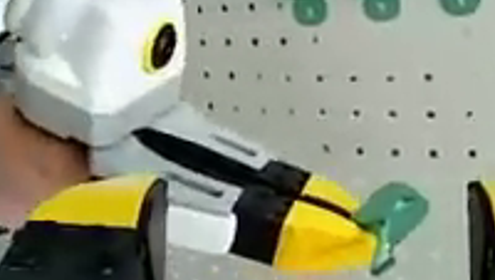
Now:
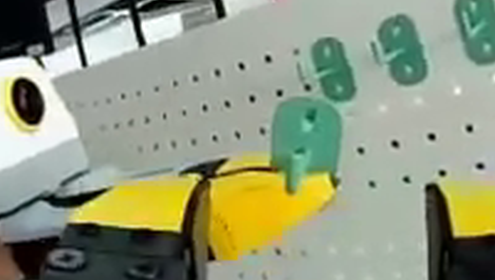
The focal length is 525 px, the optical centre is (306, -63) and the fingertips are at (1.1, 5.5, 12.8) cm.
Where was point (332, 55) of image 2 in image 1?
out of view
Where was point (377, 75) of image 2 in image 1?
[349, 5]
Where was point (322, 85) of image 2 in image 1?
[294, 6]
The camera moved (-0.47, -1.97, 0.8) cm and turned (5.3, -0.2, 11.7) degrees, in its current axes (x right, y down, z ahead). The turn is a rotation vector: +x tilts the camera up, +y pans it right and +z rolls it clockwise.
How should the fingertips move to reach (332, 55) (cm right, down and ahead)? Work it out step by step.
Same point in image 1: out of view, so can't triangulate
Depth by eye ≈ 34.2 cm
Right of the camera ≈ 1.7 cm
Down from the camera ≈ 7.9 cm
From the fingertips = (right, down, depth) - fingertips = (1.7, 7.9, 34.2) - (1.1, 5.5, 12.8) = (0.6, 2.4, 21.4) cm
Between the fingers? no
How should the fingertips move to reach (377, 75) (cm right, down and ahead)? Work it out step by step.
Same point in image 1: (349, 5)
Lens distortion: too large to triangulate
Depth by eye ≈ 32.6 cm
Right of the camera ≈ 4.5 cm
Down from the camera ≈ 8.9 cm
From the fingertips = (right, down, depth) - fingertips = (4.5, 8.9, 32.6) - (1.1, 5.5, 12.8) = (3.4, 3.4, 19.8) cm
Between the fingers? no
